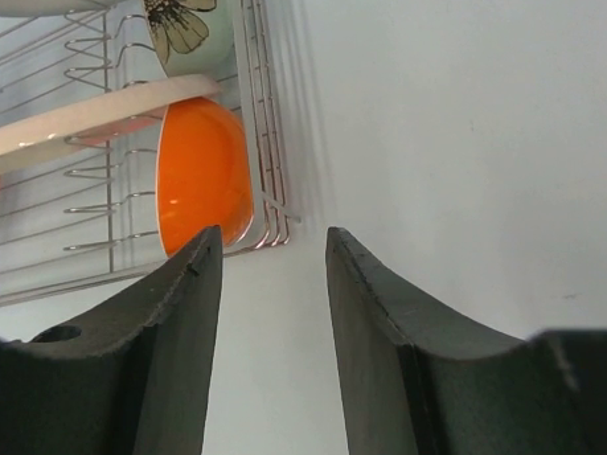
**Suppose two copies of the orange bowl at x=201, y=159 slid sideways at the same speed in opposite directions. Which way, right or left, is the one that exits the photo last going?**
right

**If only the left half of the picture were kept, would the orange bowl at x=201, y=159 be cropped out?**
no

